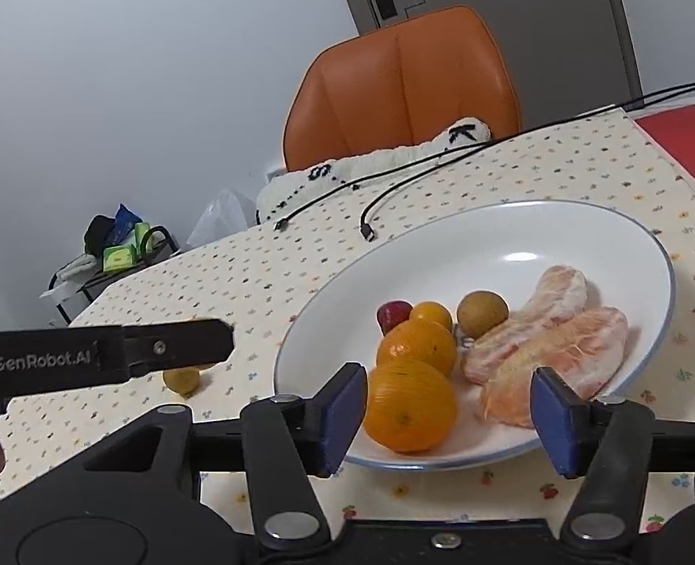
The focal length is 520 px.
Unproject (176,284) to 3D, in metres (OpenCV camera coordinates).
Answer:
(-0.203, 0.004, 0.593)

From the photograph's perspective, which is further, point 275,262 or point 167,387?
point 275,262

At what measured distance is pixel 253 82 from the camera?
69.36 inches

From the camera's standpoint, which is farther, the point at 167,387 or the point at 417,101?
the point at 417,101

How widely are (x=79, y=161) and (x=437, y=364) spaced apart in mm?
2202

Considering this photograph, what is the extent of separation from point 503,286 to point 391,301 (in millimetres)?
69

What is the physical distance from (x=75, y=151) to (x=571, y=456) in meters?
2.325

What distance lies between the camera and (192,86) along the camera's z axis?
179.1 cm

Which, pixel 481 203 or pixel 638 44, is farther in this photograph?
pixel 638 44

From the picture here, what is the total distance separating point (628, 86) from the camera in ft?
5.110

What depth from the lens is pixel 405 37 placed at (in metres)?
0.905

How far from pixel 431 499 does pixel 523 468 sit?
4.2cm

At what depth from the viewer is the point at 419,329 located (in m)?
0.250

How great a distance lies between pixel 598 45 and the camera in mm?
1508

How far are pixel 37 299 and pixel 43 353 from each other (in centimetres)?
276.2

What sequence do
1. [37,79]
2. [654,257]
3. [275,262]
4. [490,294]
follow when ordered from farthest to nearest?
[37,79] → [275,262] → [490,294] → [654,257]

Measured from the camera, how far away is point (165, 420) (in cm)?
9.0

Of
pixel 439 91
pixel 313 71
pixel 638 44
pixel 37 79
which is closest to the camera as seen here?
pixel 439 91

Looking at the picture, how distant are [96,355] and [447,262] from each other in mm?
240

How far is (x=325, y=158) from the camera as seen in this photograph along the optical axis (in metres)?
0.992

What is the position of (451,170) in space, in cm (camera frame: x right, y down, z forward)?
(11.1, -12.0, 54.4)

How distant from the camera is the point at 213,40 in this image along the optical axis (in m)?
1.699

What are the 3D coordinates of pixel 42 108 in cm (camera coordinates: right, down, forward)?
(-135.8, -70.4, 189.4)
